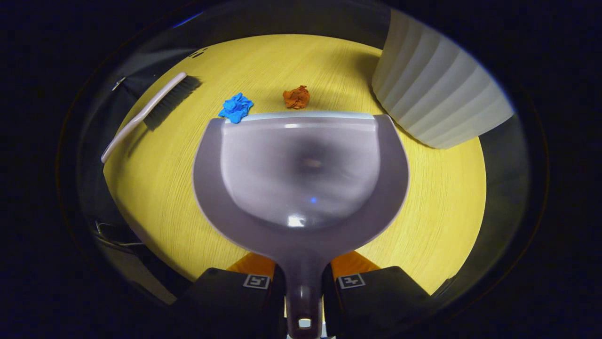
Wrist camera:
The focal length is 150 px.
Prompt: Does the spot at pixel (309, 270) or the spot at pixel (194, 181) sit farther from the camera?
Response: the spot at pixel (194, 181)

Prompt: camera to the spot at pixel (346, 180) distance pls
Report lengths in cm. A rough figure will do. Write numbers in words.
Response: fifteen centimetres

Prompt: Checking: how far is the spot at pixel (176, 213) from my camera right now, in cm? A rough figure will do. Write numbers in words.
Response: thirteen centimetres

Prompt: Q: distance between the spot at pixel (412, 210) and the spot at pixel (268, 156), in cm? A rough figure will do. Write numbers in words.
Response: eighteen centimetres

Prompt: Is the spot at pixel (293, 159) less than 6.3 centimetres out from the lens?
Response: no

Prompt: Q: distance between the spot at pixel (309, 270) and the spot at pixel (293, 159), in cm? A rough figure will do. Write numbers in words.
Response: twelve centimetres

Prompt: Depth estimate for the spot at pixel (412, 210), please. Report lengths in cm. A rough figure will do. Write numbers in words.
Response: fourteen centimetres

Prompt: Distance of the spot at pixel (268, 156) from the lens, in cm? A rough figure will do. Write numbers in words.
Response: sixteen centimetres

